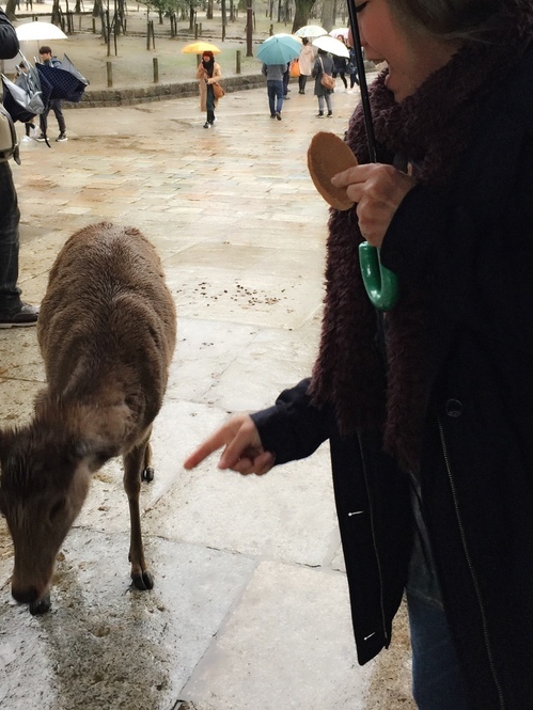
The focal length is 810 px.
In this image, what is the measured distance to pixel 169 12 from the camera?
41.3 meters

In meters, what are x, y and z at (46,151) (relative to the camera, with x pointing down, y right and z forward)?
(-3.76, -4.06, 14.64)

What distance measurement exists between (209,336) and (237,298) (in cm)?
88

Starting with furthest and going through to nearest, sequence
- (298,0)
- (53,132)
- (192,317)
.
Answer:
(298,0) → (53,132) → (192,317)

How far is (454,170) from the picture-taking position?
141cm

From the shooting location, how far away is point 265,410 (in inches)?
78.1

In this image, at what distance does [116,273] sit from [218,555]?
143cm

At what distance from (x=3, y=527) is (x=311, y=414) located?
229 centimetres

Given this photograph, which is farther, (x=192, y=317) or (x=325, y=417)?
(x=192, y=317)

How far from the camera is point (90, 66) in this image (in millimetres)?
28775

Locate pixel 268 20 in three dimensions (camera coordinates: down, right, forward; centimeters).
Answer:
(-2617, 17, 6175)

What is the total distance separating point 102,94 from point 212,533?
21.3 meters

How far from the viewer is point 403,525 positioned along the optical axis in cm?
177

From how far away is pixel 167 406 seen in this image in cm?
481

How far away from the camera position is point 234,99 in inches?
1029

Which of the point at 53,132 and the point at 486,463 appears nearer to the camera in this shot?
the point at 486,463

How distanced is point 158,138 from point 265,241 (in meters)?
9.28

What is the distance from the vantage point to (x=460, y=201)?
1.39 m

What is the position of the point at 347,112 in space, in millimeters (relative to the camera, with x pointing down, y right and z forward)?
(-6678, 2237, 21927)

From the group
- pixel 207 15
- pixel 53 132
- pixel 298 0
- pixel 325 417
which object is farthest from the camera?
pixel 207 15

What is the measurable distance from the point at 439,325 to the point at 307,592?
203 centimetres

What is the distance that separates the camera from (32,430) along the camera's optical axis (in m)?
2.75

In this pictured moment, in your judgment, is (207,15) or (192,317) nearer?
(192,317)
